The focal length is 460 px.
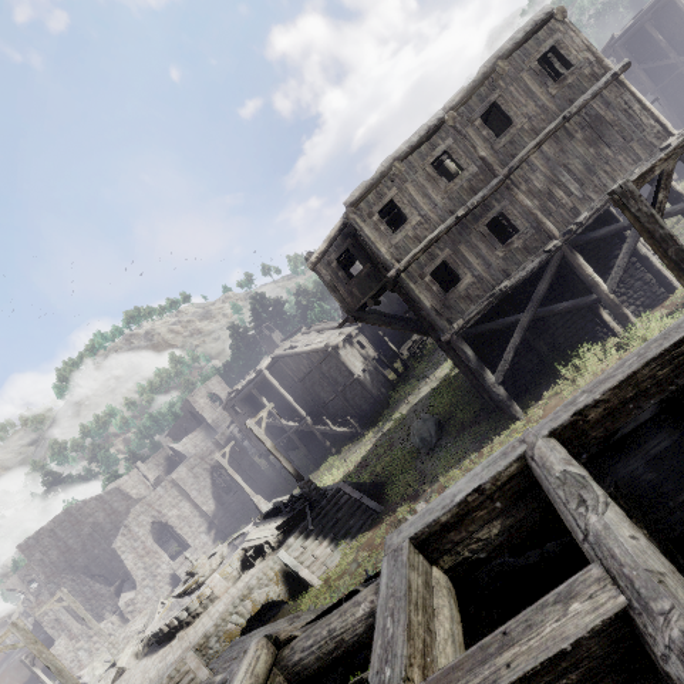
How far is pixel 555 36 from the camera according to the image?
1445 cm

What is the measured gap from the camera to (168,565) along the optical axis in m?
38.4

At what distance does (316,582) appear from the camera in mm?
16199

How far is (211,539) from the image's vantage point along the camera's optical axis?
40.3 m

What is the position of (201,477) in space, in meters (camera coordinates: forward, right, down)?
(41.94, -12.88, 12.53)

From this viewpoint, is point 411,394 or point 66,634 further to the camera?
point 66,634

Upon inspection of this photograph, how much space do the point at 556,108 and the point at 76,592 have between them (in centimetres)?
5346

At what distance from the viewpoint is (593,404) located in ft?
15.0

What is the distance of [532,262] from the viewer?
1492cm

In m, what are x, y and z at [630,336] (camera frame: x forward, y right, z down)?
(14.41, 9.41, -0.16)

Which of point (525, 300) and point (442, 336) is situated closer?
point (442, 336)

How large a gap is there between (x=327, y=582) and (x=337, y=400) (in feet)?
71.4

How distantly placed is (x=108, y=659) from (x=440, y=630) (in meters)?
40.2

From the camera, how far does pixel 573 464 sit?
3945 millimetres

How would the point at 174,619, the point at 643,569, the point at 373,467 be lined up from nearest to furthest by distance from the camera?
the point at 643,569
the point at 174,619
the point at 373,467

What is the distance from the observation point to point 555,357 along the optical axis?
16.5 m

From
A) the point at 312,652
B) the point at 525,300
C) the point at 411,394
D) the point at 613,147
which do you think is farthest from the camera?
the point at 411,394

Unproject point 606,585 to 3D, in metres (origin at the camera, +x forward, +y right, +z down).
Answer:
(2.57, 1.58, 1.45)

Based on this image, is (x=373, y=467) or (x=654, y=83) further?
(x=654, y=83)

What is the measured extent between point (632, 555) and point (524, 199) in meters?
14.3

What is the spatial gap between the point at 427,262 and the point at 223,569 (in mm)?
15162

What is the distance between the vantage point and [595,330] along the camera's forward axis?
16.8 meters

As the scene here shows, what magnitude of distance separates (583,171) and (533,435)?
1307cm
